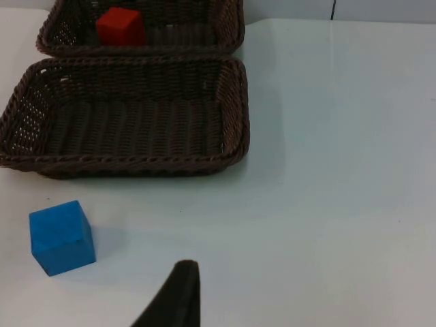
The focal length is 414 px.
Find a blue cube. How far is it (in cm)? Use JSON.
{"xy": [62, 236], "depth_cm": 40.8}
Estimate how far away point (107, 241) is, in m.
0.459
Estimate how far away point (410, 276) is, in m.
0.417
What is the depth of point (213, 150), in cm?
52.3
